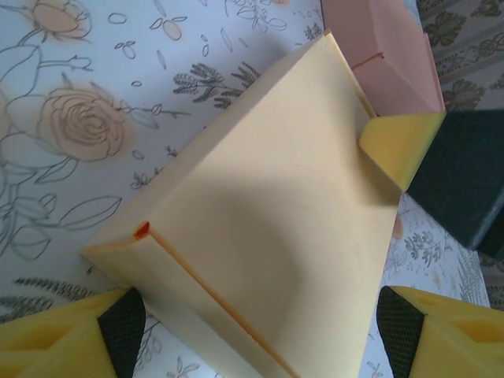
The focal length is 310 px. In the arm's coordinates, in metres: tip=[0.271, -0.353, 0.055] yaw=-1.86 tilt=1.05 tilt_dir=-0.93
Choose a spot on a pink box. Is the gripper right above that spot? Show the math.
Pink box: pixel (386, 47)
Where the gripper would land: (260, 301)
Offset right in the picture ≈ 0.129 m
Offset up in the picture ≈ 0.174 m
Picture right, in the arm's axes = (cos(yaw), sin(yaw)) = (cos(-1.86), sin(-1.86)) = (-0.285, -0.958)
Picture up, in the arm's axes = (-sin(yaw), cos(yaw)) = (0.958, -0.285)
Move = offset right × picture right + offset up × picture up = 0.129 × (-0.285, -0.958) + 0.174 × (0.958, -0.285) = (0.130, -0.173) m
Goal = tip + move = (0.271, -0.353) + (0.130, -0.173) = (0.401, -0.526) m
Length of the move = √(0.130² + (-0.173)²) = 0.216 m
Lined up (within 0.02 m)? 0.216 ≥ 0.02, so no
